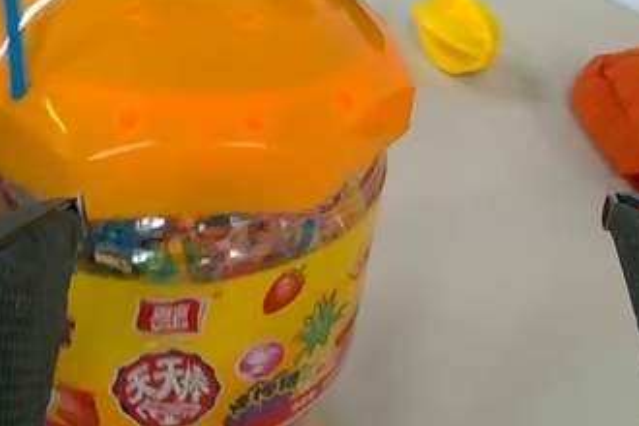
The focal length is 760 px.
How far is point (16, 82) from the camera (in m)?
0.175
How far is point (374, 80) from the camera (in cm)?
21.3
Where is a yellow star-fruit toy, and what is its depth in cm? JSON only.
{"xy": [456, 30], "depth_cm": 63.5}
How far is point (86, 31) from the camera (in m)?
0.186
